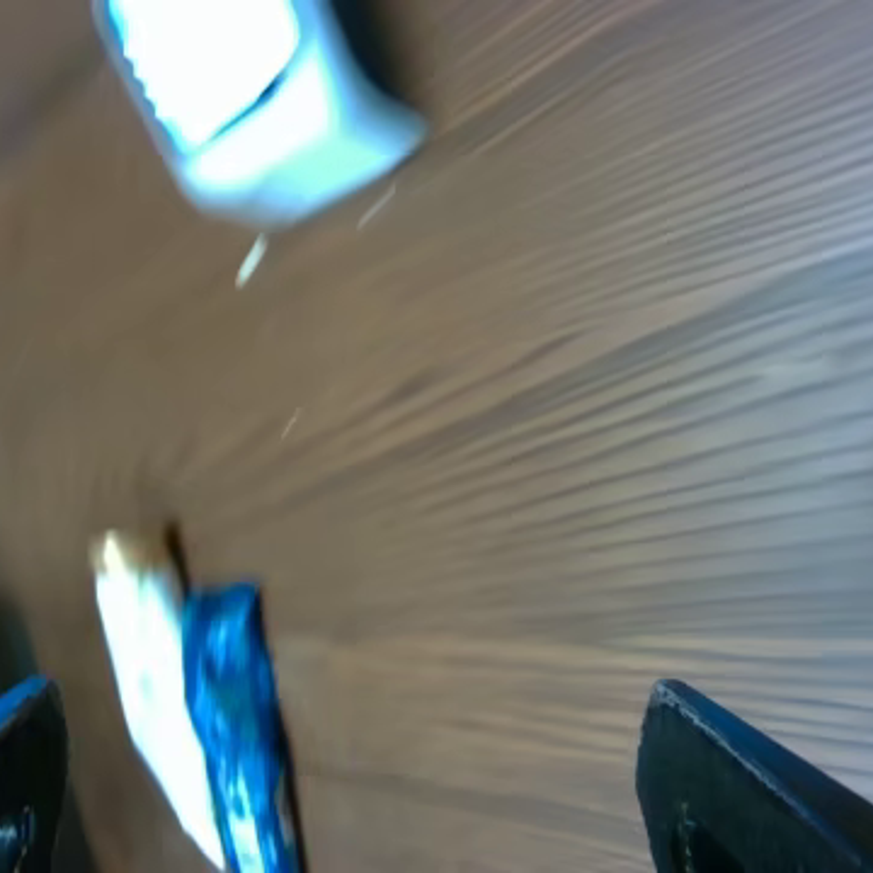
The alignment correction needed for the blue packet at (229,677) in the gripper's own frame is 2.8 inches to the left and 9.5 inches down.
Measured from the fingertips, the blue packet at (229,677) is 14.8 inches away.
